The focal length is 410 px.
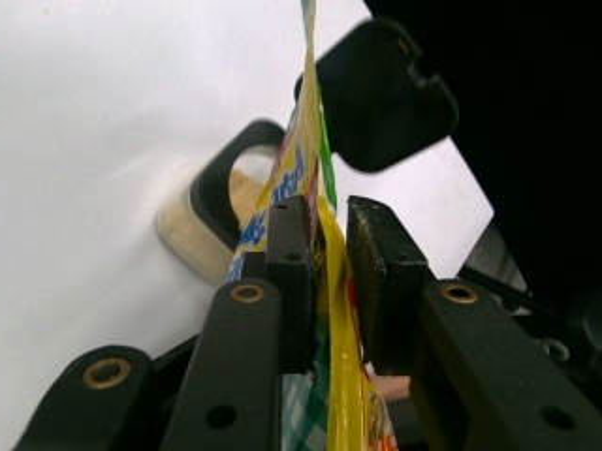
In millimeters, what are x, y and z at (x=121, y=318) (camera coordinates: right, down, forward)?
(-109, 56, 242)

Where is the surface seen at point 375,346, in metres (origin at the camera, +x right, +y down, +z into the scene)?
(0.015, 0.025, 0.083)

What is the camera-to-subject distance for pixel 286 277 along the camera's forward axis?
8.1 cm

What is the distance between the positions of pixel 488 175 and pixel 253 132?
125.4cm

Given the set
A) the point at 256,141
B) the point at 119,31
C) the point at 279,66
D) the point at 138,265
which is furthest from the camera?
the point at 279,66

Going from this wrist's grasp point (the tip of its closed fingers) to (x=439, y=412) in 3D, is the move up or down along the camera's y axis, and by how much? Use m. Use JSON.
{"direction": "down", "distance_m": 0.030}

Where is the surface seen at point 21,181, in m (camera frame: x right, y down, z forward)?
(-0.160, -0.025, 0.226)

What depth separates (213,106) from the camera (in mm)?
311

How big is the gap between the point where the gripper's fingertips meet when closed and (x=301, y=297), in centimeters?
3.3

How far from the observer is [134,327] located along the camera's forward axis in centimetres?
24.5

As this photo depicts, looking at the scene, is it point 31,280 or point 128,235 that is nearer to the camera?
point 31,280

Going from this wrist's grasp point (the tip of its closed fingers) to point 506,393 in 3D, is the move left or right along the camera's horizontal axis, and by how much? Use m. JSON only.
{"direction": "right", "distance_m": 0.021}

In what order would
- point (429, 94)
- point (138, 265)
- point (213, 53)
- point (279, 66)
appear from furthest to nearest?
1. point (279, 66)
2. point (213, 53)
3. point (138, 265)
4. point (429, 94)

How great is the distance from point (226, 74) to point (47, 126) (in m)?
0.14

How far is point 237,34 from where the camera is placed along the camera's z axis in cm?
34.0

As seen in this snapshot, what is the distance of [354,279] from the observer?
96 mm

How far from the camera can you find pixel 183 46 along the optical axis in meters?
0.31

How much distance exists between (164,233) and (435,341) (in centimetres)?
21.9

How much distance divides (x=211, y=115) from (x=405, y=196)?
0.697ft

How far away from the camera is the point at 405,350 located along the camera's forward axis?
0.08 meters

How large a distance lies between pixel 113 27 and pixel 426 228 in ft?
1.08

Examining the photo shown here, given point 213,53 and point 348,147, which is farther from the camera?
point 213,53

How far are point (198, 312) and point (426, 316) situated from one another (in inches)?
8.71

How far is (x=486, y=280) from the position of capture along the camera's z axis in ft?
4.82

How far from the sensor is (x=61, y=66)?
25.2 centimetres

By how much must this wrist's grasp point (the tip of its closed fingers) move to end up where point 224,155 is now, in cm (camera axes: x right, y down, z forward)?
(-4.6, -3.9, 10.3)

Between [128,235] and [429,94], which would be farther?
[128,235]
